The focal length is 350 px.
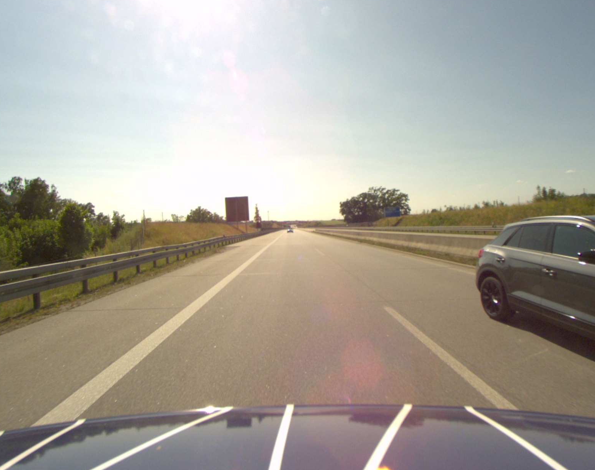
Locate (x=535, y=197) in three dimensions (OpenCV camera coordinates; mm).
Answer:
(30462, -4770, 45525)

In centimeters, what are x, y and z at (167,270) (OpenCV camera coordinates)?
(-567, 152, 1498)

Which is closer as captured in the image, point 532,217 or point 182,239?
point 182,239

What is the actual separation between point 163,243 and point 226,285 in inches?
797

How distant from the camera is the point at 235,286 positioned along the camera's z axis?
10.1 meters

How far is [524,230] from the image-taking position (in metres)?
31.4

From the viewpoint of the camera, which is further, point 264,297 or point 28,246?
point 28,246

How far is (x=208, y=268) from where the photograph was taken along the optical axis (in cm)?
1478

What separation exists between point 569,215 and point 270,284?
3352cm

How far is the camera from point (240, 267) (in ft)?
48.9

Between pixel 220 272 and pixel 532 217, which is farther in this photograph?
pixel 532 217

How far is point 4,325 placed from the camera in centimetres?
683

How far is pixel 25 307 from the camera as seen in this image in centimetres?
785

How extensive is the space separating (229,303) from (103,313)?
2.59 metres

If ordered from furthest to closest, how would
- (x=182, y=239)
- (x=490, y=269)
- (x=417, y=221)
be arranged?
(x=417, y=221), (x=182, y=239), (x=490, y=269)

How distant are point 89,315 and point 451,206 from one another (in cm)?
7384

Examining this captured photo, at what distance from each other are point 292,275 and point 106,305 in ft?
19.4

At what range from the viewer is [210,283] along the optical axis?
10773 mm

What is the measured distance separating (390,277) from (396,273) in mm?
935

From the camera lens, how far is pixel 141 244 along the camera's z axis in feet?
80.1

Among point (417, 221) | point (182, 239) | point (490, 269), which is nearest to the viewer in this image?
point (490, 269)

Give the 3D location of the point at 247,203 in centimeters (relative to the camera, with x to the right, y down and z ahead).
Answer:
(-1159, -726, 7926)

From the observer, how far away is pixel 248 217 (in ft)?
260
